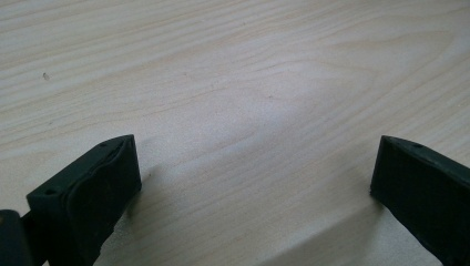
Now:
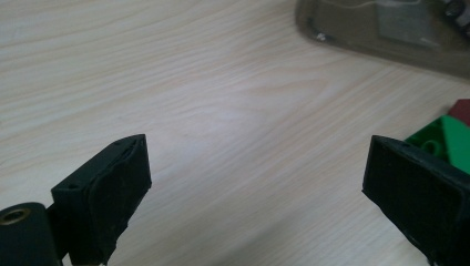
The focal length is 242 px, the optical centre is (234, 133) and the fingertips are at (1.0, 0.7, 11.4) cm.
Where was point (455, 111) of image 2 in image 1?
out of view
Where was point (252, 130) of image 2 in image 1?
[357, 93]
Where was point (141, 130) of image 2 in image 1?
[212, 89]
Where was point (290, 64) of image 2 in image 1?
[399, 12]
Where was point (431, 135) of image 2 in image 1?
out of view
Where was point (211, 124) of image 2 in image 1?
[302, 85]
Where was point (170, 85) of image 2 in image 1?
[244, 36]
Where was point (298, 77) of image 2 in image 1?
[412, 27]
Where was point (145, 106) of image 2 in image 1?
[216, 61]
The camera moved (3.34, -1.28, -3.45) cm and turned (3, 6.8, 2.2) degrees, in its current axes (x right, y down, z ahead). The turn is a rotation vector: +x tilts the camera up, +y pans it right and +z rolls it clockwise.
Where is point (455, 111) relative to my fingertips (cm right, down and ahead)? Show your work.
Match in image 1: out of view, so can't triangulate
Depth ≈ 17.0 cm
Right of the camera ≈ 15.7 cm
Down from the camera ≈ -1.6 cm
From the fingertips = (right, down, depth) - fingertips = (15.7, -1.6, 17.0) - (1.0, 0.7, 11.4) = (14.7, -2.3, 5.6) cm
Is that point where the fingertips would close? no
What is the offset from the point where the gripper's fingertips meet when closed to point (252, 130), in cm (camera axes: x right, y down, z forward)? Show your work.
Match in image 1: (357, 93)
Lens distortion: small
With the camera's turn undone = (357, 93) rotated by (-3, -6.8, -2.2) degrees = (321, 104)
Parallax in x = 321 - 252 = 69 px
Pixels from centre = 321 - 234 = 87 px
Depth = (focal length * move right - pixels from centre * move ahead) / parallax = (242 * 3.34 - 87 * (-3.45)) / 69 = (808.28 - (-300.15)) / 69 = 1108.43 / 69 = 16.1 cm
Right of the camera = (x - centre x) * depth / focal length = (252 - 234) * 16.1 / 242 = 1.2 cm
Down from the camera = (y - centre y) * depth / focal length = (130 - 133) * 16.1 / 242 = -0.2 cm
From the fingertips = (right, down, depth) - fingertips = (1.2, -0.2, 16.1) - (1.0, 0.7, 11.4) = (0.2, -0.9, 4.7) cm
Is that point where the fingertips would close? no
